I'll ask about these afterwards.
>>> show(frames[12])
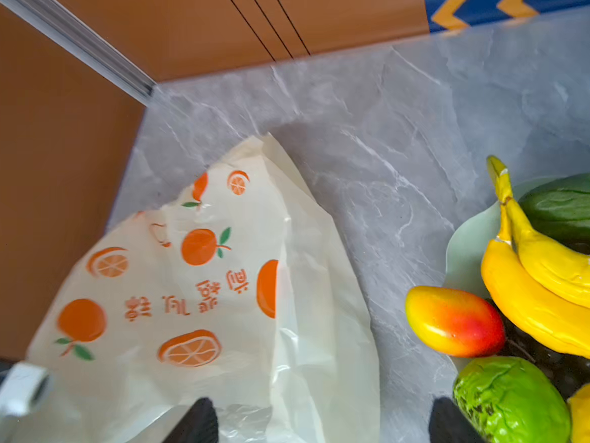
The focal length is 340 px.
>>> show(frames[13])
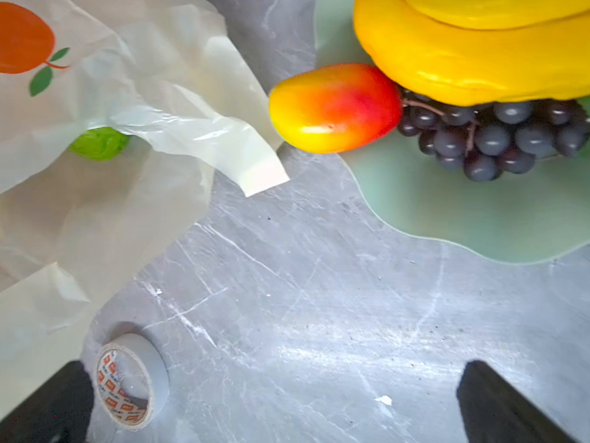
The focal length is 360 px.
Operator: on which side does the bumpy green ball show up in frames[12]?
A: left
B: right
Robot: B: right
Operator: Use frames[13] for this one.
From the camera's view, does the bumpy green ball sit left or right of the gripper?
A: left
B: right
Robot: A: left
